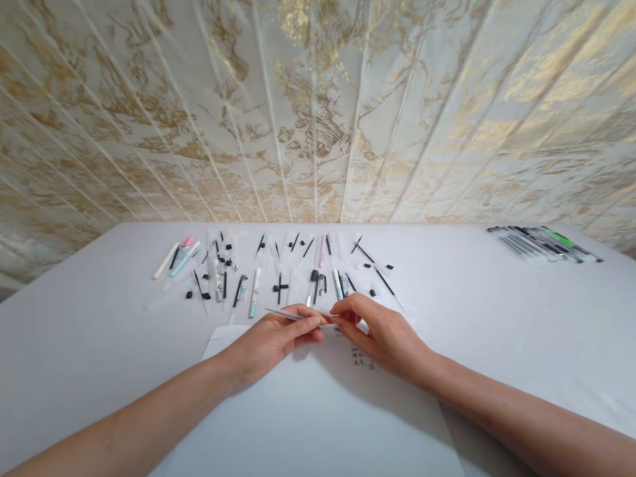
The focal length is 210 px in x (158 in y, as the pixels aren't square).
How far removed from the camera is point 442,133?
0.361 metres

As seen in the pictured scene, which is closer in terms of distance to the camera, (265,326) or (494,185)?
(265,326)

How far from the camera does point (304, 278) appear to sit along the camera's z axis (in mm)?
392

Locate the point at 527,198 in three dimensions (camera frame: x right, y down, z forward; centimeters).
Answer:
(50.0, -12.8, 52.3)

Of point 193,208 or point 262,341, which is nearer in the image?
point 262,341

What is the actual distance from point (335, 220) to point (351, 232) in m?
0.065

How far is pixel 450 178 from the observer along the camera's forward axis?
17.57 inches

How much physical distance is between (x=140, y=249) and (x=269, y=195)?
0.332 m

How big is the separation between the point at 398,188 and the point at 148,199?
0.574 m

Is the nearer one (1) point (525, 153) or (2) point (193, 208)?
(1) point (525, 153)

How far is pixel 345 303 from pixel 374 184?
1.084ft

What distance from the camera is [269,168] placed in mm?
407

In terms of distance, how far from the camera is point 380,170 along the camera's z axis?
418 mm

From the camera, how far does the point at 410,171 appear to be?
1.381 ft

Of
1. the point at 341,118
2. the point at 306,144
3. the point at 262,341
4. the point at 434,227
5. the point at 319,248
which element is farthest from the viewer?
the point at 434,227

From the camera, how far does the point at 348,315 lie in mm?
279

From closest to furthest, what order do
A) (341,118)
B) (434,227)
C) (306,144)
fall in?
(341,118)
(306,144)
(434,227)

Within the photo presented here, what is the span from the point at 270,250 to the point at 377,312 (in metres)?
0.290

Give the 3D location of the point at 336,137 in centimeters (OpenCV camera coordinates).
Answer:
(3.1, -22.7, 36.0)

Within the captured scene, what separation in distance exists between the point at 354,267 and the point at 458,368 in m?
0.236

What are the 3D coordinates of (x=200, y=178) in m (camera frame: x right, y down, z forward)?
(-0.244, -0.167, 0.428)

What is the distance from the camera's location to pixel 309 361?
0.908 feet

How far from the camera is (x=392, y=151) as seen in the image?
385 millimetres
